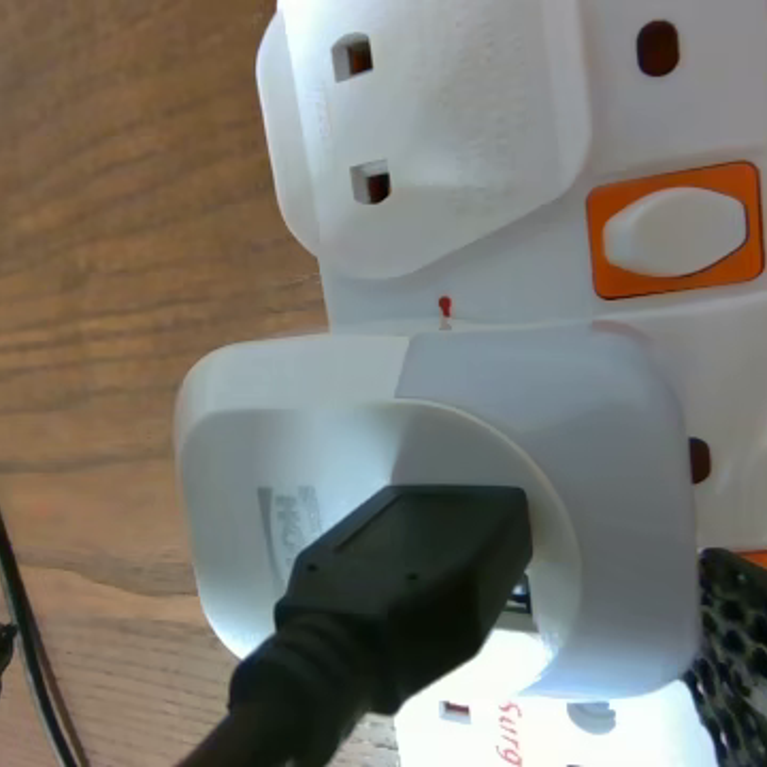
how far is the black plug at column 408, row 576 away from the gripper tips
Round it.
2in
